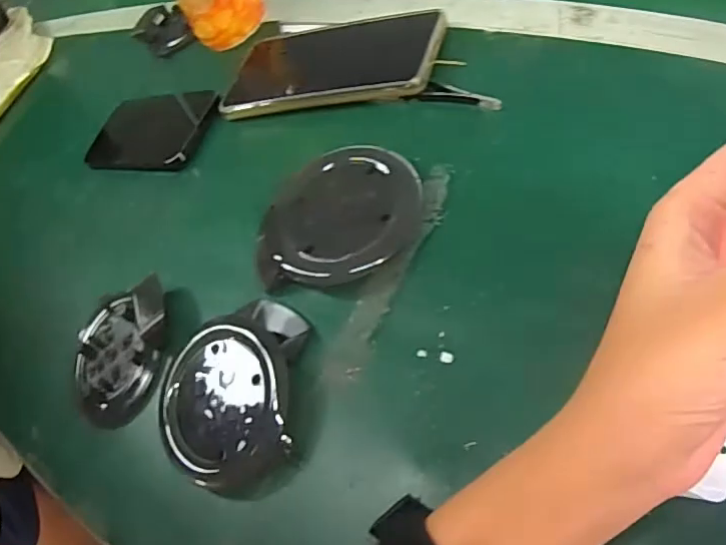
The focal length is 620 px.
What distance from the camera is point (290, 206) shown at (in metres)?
0.35

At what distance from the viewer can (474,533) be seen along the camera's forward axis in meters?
0.17

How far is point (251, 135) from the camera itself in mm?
438

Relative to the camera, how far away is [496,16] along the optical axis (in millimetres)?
390

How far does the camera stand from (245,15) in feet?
1.59

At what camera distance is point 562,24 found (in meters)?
0.37

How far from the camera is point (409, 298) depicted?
31.2 cm

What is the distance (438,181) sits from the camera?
0.34 meters

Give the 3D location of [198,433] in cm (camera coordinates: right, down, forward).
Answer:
(-9.2, 8.2, 31.6)

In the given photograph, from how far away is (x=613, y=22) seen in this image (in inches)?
13.81
